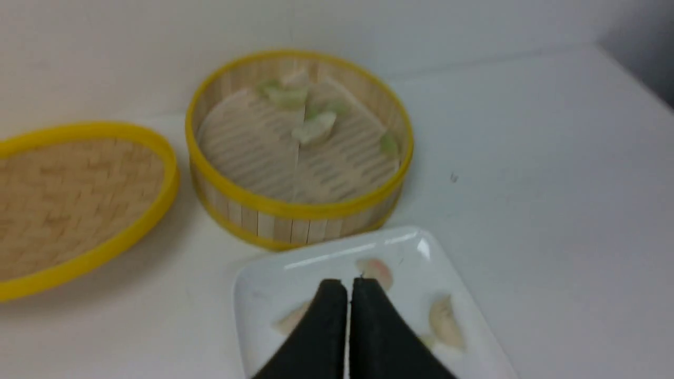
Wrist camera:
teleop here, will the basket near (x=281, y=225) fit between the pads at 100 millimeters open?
no
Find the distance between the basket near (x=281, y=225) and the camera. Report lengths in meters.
about 0.476 meters
